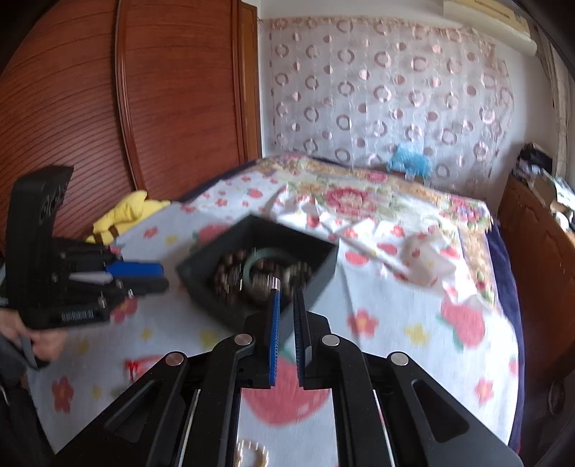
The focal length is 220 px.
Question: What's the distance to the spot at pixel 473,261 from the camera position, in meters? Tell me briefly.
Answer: The spot at pixel 473,261 sits 0.643 m from the camera.

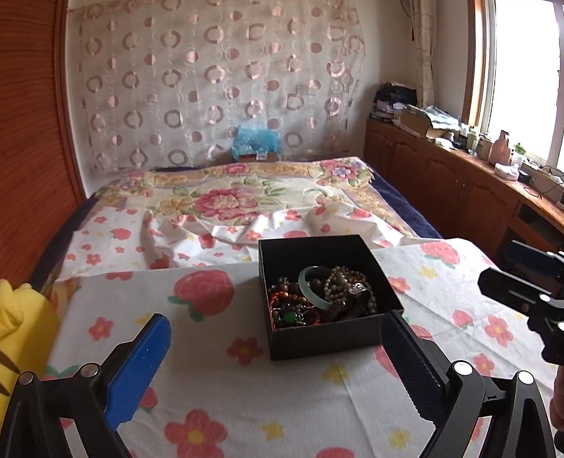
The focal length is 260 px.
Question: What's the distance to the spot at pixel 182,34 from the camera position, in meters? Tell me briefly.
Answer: The spot at pixel 182,34 sits 1.410 m from the camera.

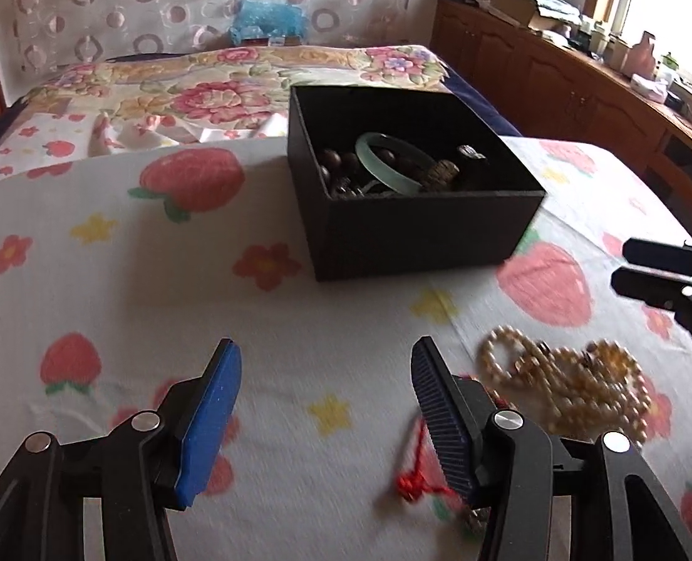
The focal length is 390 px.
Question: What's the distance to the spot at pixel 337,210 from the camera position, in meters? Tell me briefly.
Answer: The spot at pixel 337,210 sits 0.165 m from the camera.

